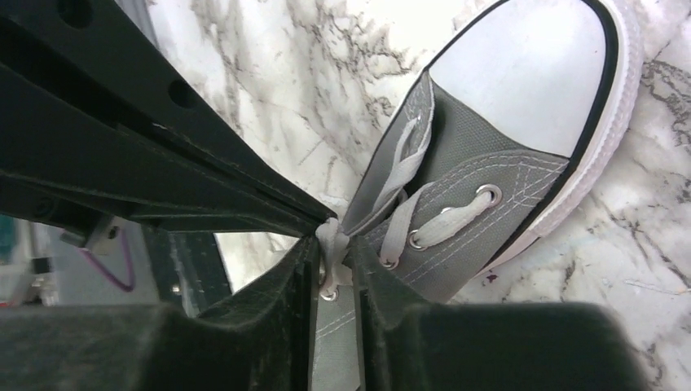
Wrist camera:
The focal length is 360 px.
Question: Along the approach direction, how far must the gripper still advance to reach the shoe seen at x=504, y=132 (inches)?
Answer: 0.7 in

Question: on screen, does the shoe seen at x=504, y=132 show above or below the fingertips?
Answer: above

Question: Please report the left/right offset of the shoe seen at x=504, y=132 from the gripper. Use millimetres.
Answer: 62 mm to the right

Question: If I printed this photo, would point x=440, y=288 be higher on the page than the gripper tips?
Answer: no

